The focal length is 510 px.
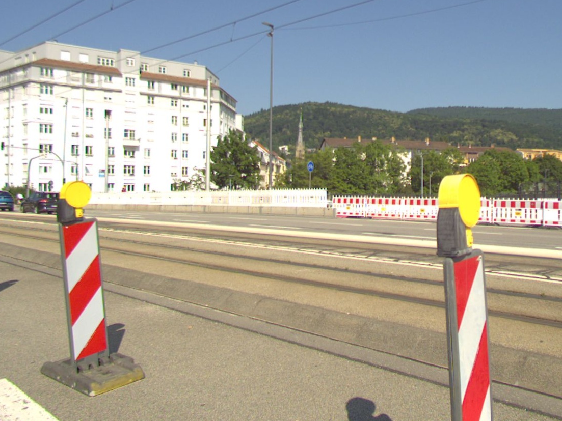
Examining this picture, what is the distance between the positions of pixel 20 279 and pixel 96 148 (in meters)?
78.2

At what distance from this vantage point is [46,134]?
81558mm

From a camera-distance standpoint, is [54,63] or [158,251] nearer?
[158,251]

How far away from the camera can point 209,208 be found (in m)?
33.9

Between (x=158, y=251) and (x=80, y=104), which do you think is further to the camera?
(x=80, y=104)

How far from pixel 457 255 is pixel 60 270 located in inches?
273

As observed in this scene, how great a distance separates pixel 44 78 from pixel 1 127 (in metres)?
12.3

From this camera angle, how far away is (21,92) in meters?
79.8

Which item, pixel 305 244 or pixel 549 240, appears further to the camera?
pixel 549 240

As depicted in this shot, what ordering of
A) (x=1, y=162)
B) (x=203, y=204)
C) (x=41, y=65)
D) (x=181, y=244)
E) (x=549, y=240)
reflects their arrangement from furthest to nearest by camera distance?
(x=1, y=162) → (x=41, y=65) → (x=203, y=204) → (x=549, y=240) → (x=181, y=244)

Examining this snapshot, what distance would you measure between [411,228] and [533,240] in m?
5.96

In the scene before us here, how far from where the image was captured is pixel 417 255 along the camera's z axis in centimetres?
913

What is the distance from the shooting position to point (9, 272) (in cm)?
935

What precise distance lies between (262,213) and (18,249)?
62.0ft

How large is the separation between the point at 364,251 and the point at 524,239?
689 cm

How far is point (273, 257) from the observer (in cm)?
919

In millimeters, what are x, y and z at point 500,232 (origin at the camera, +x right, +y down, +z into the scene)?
(7454, 767, 16550)

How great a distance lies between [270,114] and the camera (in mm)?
34224

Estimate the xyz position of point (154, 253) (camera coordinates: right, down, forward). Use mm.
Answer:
(-2424, 793, 10420)

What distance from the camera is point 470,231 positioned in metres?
17.0

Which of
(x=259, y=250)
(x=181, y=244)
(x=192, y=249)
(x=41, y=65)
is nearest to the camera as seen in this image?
(x=259, y=250)

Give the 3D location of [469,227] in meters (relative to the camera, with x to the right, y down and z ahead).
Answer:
(7.38, 0.69, 19.20)

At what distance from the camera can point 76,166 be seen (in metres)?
81.2
